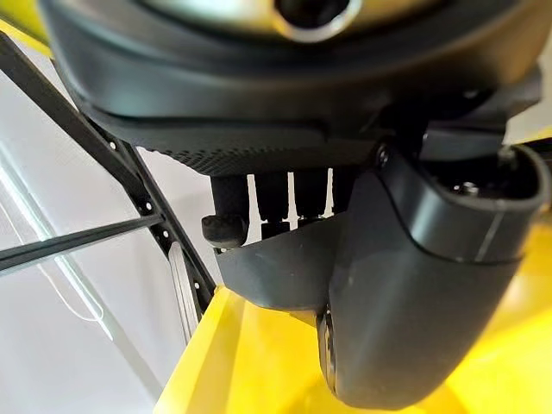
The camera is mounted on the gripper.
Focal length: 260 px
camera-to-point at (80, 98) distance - 2.0 inches
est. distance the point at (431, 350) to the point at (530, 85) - 2.3 inches
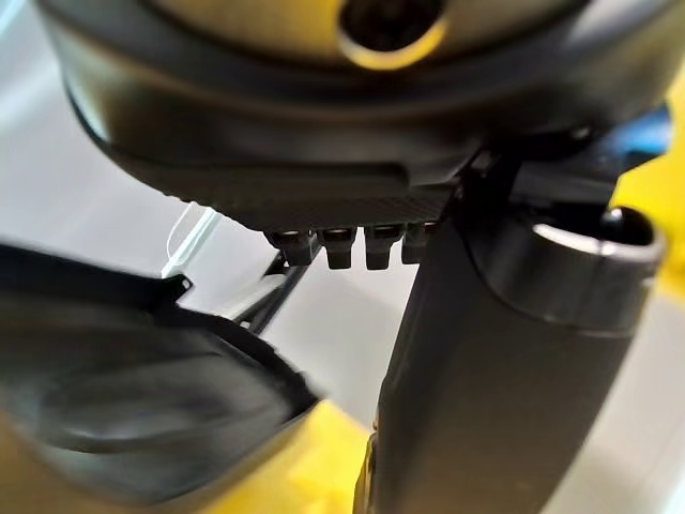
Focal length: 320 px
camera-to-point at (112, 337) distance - 4.5 inches
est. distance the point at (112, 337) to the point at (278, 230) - 3.1 inches
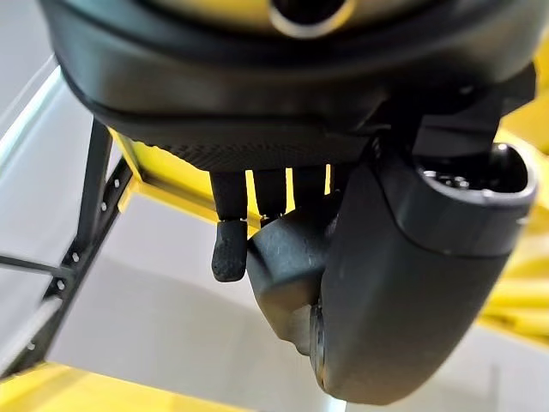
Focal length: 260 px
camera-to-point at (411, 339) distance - 2.9 inches
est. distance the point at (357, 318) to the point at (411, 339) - 0.6 inches
